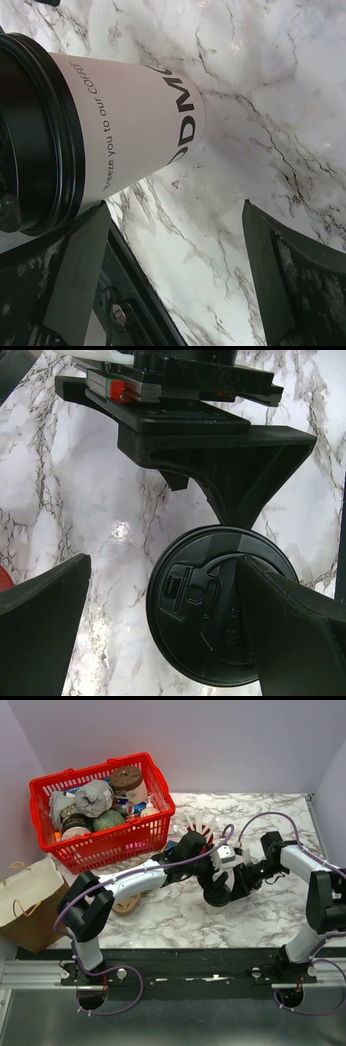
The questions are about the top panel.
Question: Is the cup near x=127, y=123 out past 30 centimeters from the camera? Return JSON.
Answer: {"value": false}

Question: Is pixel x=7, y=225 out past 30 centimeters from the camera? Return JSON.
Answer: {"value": false}

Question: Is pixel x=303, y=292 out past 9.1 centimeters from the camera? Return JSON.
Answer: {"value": false}

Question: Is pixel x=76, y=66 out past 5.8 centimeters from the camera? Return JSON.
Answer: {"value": true}

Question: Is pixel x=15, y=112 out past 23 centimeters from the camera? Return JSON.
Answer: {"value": false}

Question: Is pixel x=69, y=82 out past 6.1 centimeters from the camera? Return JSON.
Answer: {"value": true}

